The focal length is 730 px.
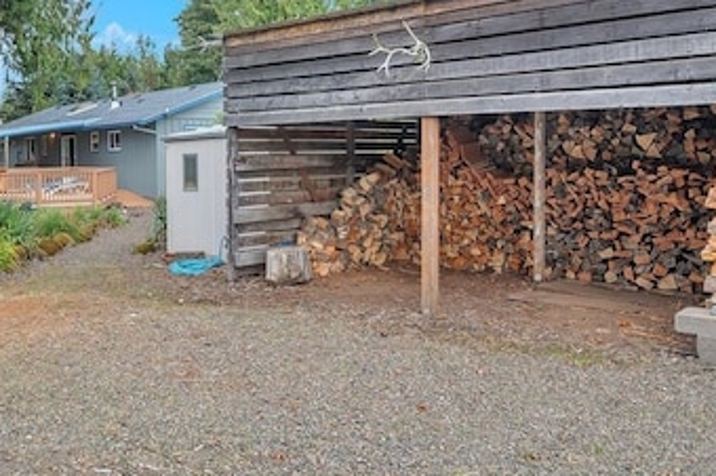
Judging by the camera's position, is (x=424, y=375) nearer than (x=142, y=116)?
Yes

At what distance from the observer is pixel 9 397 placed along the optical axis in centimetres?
474

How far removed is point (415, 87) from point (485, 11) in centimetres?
100

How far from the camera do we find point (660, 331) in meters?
6.85

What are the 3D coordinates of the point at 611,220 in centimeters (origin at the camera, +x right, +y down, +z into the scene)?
(294, -24, 909)

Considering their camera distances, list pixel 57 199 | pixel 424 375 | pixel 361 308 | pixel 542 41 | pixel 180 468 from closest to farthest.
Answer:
pixel 180 468, pixel 424 375, pixel 542 41, pixel 361 308, pixel 57 199

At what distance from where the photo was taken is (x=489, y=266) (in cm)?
994

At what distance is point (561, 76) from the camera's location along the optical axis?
6.56 metres

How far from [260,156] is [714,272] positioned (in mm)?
5366

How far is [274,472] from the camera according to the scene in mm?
3710

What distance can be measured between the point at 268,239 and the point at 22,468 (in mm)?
6079

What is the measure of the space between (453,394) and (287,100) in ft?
15.1

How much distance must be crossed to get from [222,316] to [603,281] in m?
4.62

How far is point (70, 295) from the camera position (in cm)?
829

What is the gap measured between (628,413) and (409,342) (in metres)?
2.08

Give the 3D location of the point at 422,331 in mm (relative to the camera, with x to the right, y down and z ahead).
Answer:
(552, 824, 6857)

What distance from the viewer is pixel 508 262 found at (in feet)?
32.7

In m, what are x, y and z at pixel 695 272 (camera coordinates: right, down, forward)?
(3.60, 0.34, 8.55)

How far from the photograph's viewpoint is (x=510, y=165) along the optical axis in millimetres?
10060

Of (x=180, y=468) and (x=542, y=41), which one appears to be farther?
(x=542, y=41)

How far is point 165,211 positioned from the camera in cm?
1270

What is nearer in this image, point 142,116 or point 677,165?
point 677,165

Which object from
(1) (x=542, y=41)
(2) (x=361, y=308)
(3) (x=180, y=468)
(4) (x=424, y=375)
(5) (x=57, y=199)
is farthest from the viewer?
(5) (x=57, y=199)
